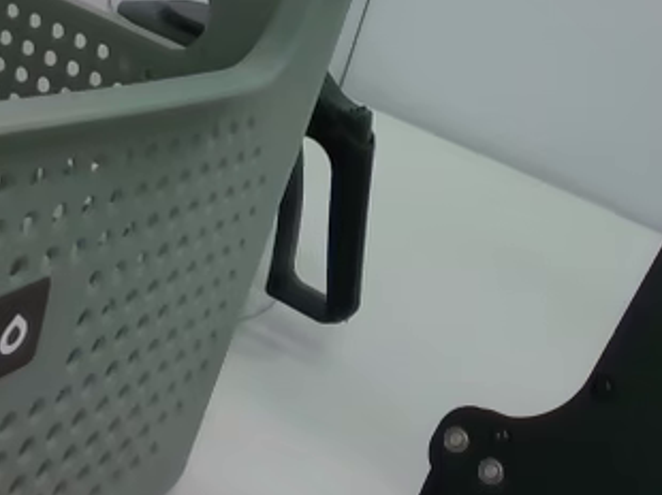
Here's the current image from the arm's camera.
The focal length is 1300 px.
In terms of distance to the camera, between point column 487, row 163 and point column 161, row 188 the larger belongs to point column 487, row 163.
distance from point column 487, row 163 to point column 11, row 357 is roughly 0.714 meters
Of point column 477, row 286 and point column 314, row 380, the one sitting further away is point column 477, row 286.
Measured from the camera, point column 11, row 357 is 0.279 meters away.
